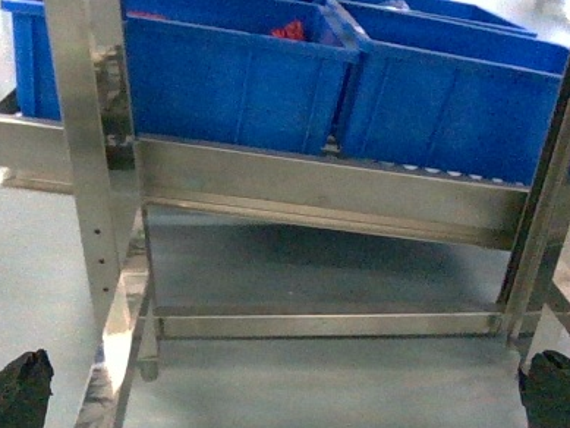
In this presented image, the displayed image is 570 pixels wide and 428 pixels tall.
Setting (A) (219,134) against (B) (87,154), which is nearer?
(B) (87,154)

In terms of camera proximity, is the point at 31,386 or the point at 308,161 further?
the point at 308,161

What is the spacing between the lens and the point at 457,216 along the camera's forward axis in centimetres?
91.9

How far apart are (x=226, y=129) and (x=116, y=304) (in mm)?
302

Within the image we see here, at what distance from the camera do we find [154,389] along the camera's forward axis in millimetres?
859

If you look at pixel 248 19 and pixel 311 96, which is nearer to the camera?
pixel 311 96

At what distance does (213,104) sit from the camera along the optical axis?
2.728 feet

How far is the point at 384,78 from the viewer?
0.841 meters

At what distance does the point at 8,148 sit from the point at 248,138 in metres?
0.339

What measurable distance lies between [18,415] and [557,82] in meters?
0.905

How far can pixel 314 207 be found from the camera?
0.883 m

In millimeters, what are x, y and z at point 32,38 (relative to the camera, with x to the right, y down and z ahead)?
(-334, -233, 756)

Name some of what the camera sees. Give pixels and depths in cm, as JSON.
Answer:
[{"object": "blue bins", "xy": [235, 62], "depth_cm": 80.2}, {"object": "steel rack", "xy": [337, 186], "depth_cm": 87.0}]

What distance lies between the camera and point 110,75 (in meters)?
0.636

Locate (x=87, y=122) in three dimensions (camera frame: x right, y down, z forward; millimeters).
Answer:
(-247, -115, 717)

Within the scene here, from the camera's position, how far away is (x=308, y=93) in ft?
2.750

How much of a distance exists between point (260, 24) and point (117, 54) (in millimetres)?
520

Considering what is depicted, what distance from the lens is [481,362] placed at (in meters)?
0.969
